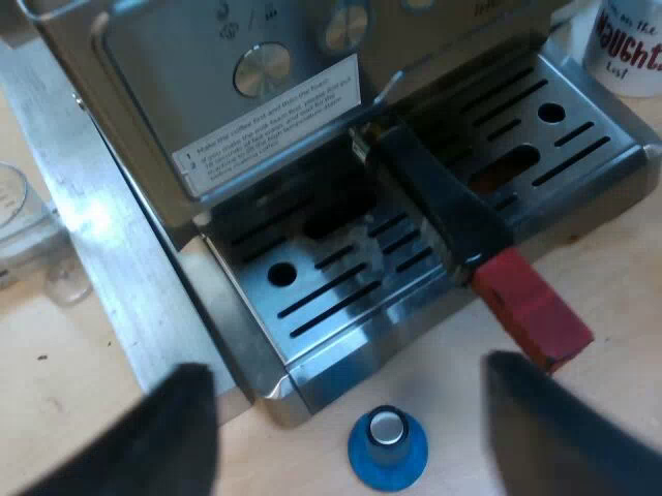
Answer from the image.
Depth reading at the espresso machine seen at 259,124, in cm? Digits only.
20.6
From where this photo was taken, how far away is the blue tamper seen at 386,450, in cm? Digits only.
34.1
distance from the blue tamper seen at 386,450 to the white mug seen at 626,47, in cm? Digits only.
35.2
Say the depth of the white mug seen at 626,47. Report lengths in cm. Digits only.
47.5
The surface at 325,76 to the espresso machine seen at 259,124, how far, in cm? Digits only.
2.7
distance from camera to the surface at 191,277, in cm? Digits only.
41.3
Has the surface at 325,76 got more than 9 centimetres of space between it and the camera? True or false?
true
